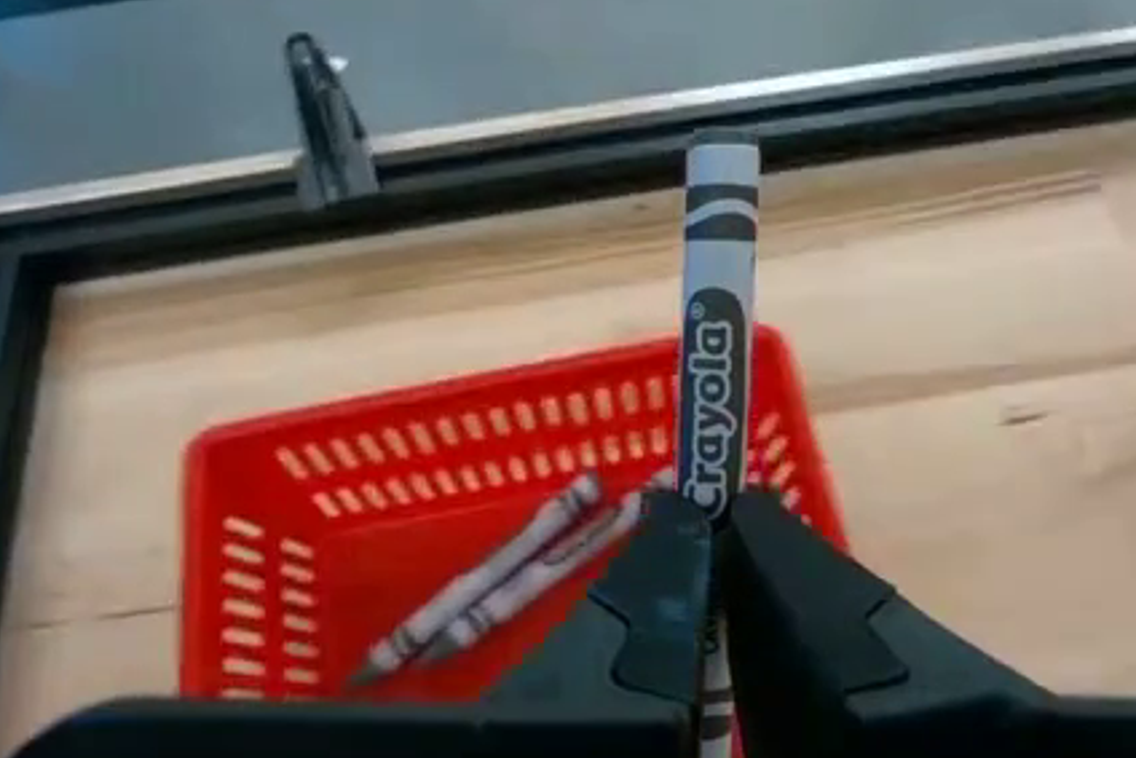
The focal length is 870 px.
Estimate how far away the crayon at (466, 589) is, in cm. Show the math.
True size ≈ 8.8 cm
Opposite edges: (352, 684), (598, 481)
Size in the image = sqrt((598 - 352)^2 + (684 - 481)^2) = 319 px
Distance from the camera = focal length * true size / size in the image = 870 * 8.8 / 319 = 24.0 cm
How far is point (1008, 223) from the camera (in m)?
0.301
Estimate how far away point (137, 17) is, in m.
1.655
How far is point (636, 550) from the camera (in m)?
0.085
